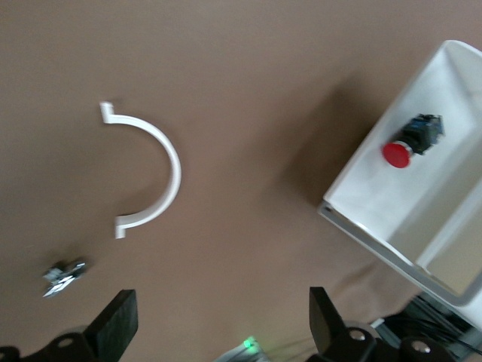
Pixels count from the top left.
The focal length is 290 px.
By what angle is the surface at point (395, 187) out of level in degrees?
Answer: 10 degrees
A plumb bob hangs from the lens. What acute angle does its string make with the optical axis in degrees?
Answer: 30 degrees
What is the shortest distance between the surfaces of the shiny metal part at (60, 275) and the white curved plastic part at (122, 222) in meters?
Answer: 0.063m
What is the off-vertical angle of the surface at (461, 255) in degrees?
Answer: 3 degrees
